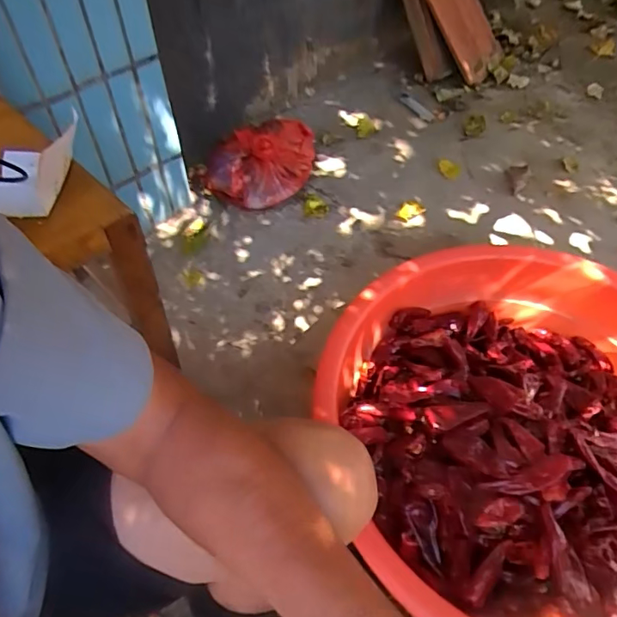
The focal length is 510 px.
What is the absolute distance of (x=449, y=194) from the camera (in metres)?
1.13

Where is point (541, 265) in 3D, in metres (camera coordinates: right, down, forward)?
(0.374, -0.068, 0.811)

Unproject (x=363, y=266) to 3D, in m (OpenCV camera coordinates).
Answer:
(0.117, -0.088, 1.069)

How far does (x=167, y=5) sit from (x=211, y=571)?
1.10m

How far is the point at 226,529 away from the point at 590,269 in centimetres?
71.7

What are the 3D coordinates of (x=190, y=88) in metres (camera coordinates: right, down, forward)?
(-0.272, -0.507, 1.163)

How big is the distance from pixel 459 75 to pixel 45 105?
104.2cm

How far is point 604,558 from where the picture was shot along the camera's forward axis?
0.53 m

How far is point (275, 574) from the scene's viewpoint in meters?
0.27

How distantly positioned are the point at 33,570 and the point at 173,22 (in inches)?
42.40

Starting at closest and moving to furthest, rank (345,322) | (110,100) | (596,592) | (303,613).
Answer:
(303,613) → (596,592) → (345,322) → (110,100)

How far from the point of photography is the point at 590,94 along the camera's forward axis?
1343 millimetres

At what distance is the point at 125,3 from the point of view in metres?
0.86

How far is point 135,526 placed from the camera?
380 millimetres

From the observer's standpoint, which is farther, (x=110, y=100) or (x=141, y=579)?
(x=110, y=100)

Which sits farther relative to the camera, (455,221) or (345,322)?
(455,221)

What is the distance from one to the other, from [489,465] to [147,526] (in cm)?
37.6

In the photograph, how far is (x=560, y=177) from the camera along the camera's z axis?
118.6cm

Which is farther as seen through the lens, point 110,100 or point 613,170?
point 613,170

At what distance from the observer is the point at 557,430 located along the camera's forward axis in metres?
0.60

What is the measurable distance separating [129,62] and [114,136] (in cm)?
13.9

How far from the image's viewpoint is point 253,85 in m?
1.23

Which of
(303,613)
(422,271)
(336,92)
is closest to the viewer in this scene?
(303,613)
